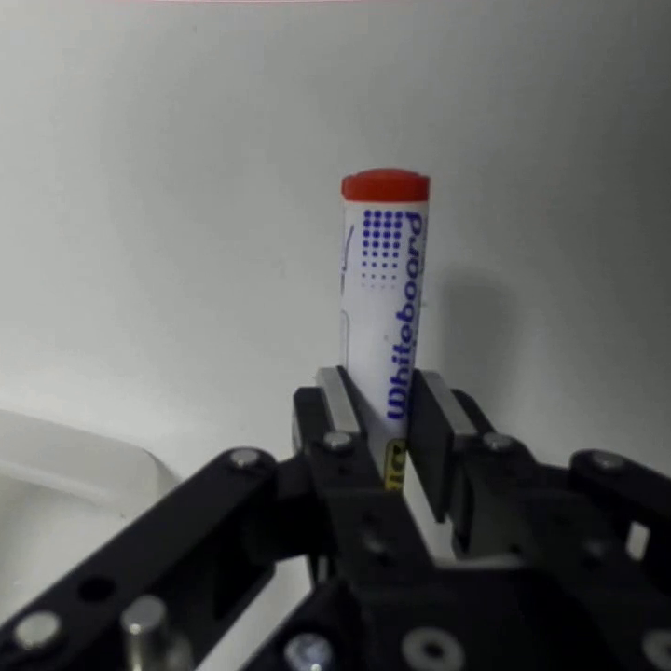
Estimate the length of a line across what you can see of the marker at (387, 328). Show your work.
Physical size ~ 1.8 cm
Endpoints: (341, 328), (417, 329)
Size in pixels = sqrt((417 - 341)**2 + (329 - 328)**2) = 76 px
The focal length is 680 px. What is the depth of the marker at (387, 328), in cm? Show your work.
Depth = focal length * physical size / size in pixels = 680 * 1.8 / 76 = 16.1 cm
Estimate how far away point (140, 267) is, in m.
0.220
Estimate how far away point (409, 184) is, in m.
0.150
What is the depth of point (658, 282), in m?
0.224
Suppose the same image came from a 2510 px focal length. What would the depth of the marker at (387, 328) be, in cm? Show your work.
Depth = focal length * physical size / size in pixels = 2510 * 1.8 / 76 = 59.4 cm
